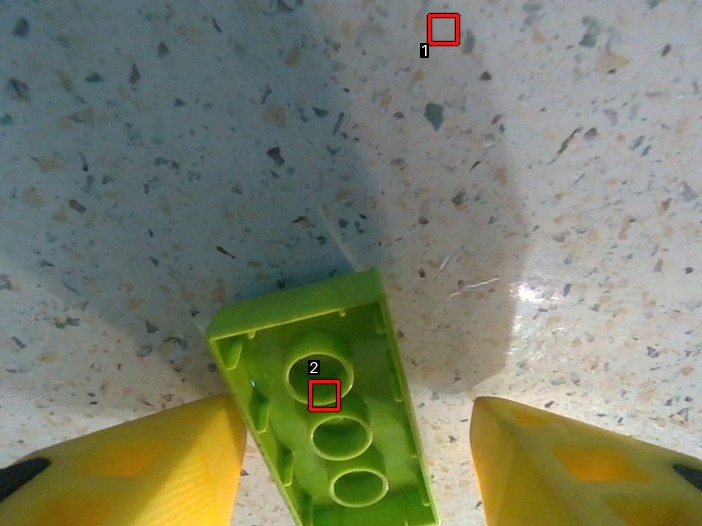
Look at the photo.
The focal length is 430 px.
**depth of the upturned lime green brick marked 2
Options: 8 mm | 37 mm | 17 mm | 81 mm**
81 mm

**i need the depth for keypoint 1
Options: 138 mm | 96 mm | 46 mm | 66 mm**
66 mm

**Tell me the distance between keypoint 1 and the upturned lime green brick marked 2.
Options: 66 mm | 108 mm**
66 mm

